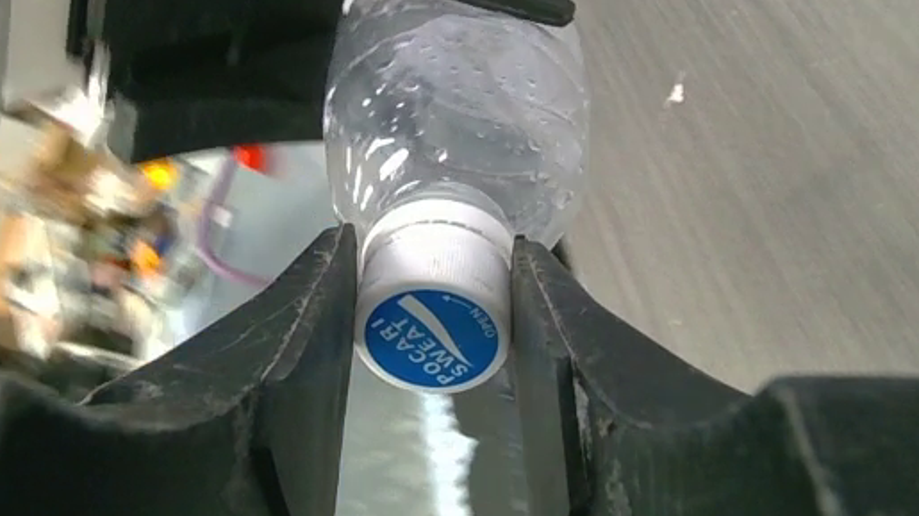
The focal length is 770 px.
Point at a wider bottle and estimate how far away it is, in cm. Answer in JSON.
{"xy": [457, 115], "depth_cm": 18.5}
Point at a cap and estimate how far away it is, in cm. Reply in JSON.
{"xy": [436, 250], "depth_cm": 13.7}
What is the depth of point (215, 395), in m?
0.071
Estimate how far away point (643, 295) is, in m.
0.403
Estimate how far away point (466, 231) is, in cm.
14.3
